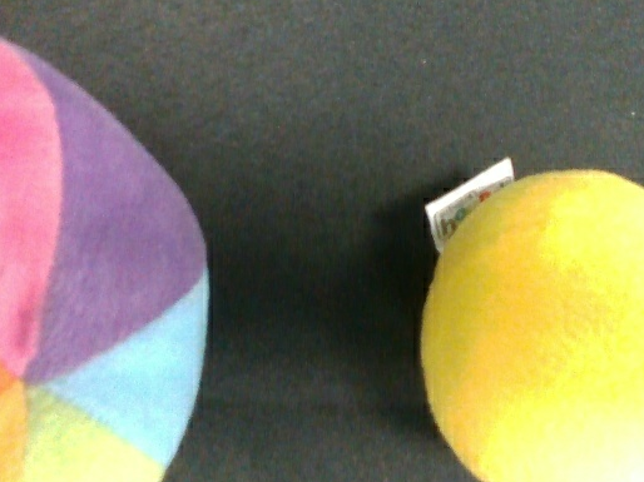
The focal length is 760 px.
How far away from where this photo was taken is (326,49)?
196 millimetres

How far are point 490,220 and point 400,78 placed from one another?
0.196ft

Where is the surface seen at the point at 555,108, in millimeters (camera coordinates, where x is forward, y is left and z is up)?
(192, -60, 34)

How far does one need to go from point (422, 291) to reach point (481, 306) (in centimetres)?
5.3

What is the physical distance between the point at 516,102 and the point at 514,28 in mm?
19

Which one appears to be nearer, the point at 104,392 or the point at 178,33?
the point at 104,392

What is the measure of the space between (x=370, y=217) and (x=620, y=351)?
0.263ft

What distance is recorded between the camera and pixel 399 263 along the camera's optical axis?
19.6cm

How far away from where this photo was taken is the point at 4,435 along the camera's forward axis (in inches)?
4.67

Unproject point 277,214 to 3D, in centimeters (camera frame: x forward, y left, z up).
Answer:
(19.8, 1.2, 0.7)

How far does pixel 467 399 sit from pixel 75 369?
7.0cm

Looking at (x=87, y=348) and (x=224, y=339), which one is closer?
(x=87, y=348)

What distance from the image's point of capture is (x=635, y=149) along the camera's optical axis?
7.53 inches

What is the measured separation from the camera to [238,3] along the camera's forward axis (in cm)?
19.7

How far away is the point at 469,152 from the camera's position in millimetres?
194

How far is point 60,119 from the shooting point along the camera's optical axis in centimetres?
12.9

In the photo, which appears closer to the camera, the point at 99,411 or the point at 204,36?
the point at 99,411

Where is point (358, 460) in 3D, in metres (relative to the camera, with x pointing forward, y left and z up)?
(0.198, -0.010, -0.056)

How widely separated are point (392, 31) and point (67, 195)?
102mm

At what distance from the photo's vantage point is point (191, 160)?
199 mm

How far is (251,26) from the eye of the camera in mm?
197
